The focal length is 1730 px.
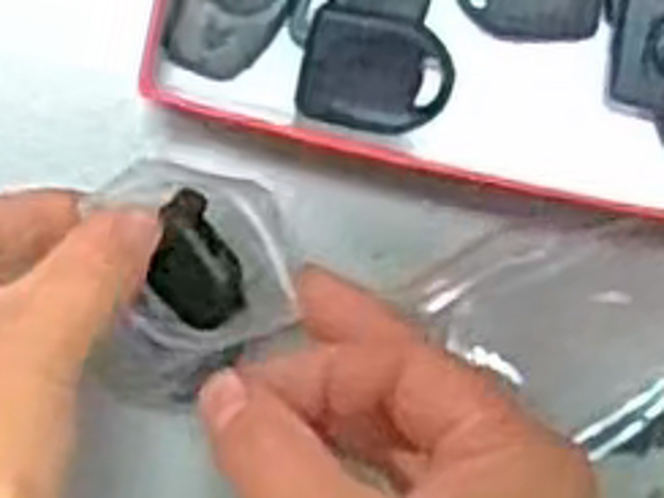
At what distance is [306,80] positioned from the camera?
1.465 feet

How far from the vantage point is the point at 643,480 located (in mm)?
473

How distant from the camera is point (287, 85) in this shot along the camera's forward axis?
1.473 ft

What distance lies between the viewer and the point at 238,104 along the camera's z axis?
17.78 inches

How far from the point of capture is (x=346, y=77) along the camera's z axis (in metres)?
0.446

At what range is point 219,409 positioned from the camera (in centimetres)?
35.3
